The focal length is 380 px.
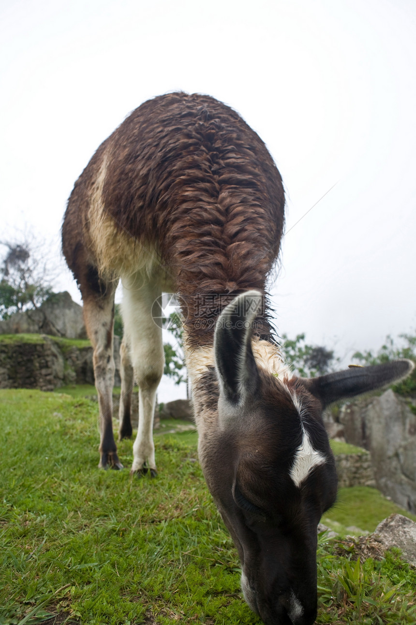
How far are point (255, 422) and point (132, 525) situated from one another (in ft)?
5.15

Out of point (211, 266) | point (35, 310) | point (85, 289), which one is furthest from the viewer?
point (35, 310)

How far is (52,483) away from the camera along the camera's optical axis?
331 centimetres

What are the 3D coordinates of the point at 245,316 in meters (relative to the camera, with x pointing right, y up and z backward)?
(0.16, -0.02, -1.61)

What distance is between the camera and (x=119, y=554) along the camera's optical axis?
7.88 ft

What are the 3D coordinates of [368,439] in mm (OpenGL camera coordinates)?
(7542, -5932, -18031)

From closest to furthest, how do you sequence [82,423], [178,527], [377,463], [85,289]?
1. [178,527]
2. [85,289]
3. [82,423]
4. [377,463]

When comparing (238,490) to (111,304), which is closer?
(238,490)

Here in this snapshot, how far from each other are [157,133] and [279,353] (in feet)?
6.85

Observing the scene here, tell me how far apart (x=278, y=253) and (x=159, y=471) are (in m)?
2.46

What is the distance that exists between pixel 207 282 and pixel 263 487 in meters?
1.14

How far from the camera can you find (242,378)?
1.83m

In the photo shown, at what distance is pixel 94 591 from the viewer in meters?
2.04

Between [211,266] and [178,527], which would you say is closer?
[211,266]

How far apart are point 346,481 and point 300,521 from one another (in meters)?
14.2

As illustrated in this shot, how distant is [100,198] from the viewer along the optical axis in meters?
3.61

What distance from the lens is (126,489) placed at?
3273 mm

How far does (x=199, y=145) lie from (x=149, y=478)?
295 cm

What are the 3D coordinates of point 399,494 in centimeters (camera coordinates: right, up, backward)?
(788, -748, -1584)

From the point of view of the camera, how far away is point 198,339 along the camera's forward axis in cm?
239

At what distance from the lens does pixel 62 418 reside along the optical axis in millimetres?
6102

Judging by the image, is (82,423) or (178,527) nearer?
(178,527)

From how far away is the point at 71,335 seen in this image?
75.6ft
